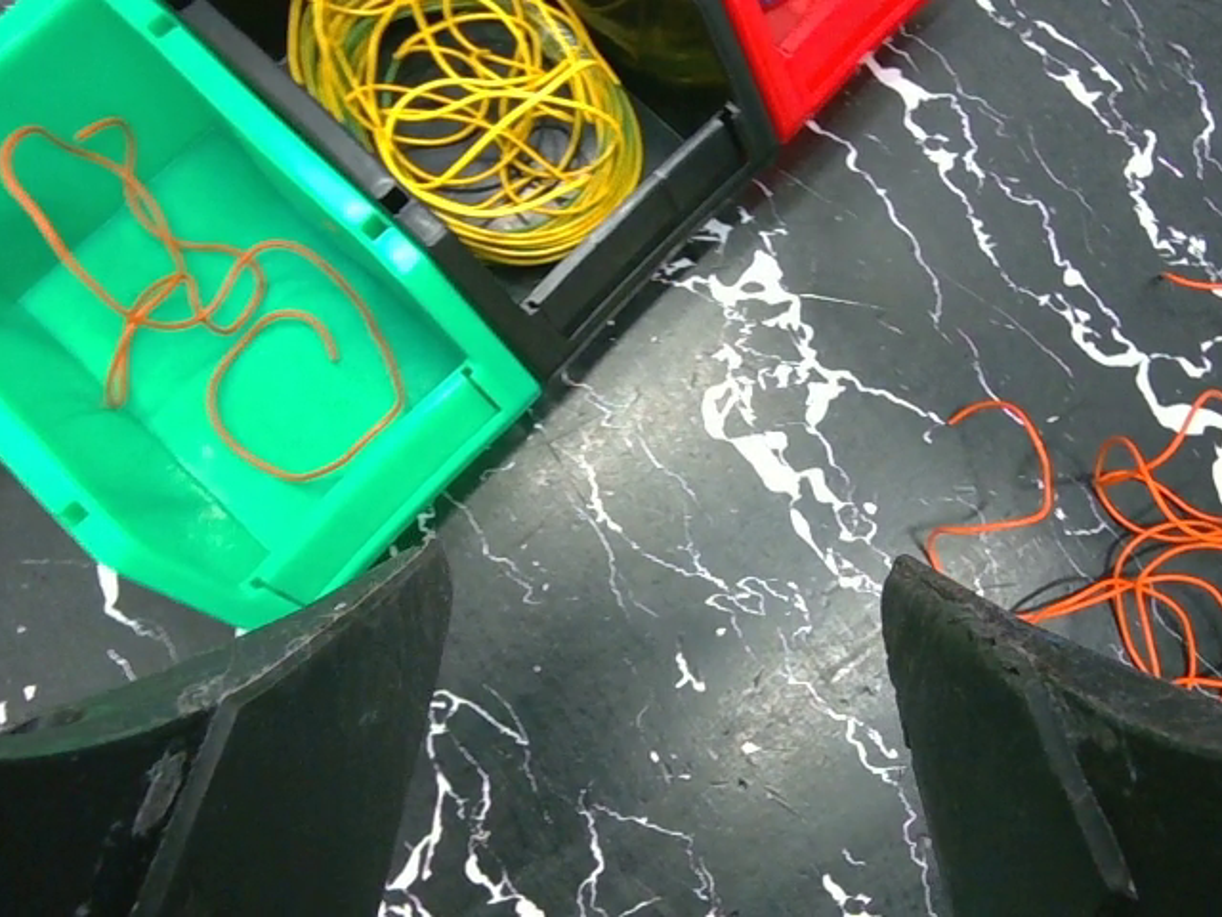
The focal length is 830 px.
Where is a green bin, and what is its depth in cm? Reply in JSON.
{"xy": [233, 539], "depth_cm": 28.0}
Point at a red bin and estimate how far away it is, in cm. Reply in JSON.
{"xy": [808, 39], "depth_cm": 28.0}
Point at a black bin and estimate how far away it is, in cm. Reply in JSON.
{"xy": [548, 306], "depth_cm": 26.9}
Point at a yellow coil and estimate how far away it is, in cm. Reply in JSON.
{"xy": [470, 85], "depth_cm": 29.7}
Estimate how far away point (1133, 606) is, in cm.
30.8
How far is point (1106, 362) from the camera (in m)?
0.32
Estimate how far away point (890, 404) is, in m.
0.32
